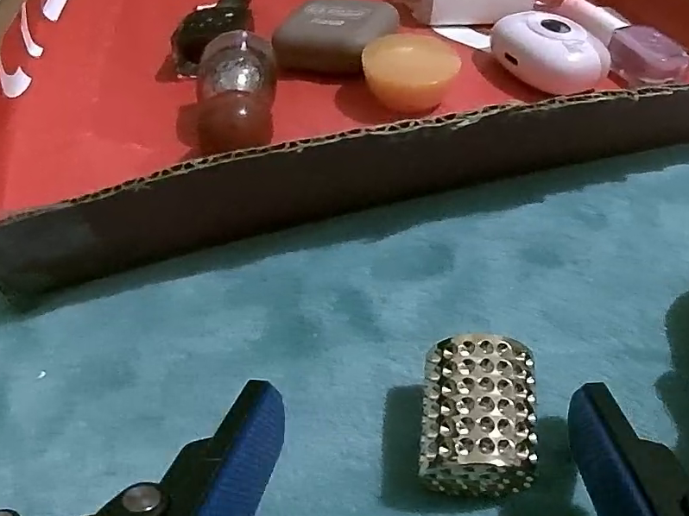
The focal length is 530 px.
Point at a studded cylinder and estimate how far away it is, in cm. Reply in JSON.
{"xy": [482, 423], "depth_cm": 10.4}
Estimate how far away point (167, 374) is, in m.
0.124
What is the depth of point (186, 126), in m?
0.189
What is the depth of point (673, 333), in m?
0.144
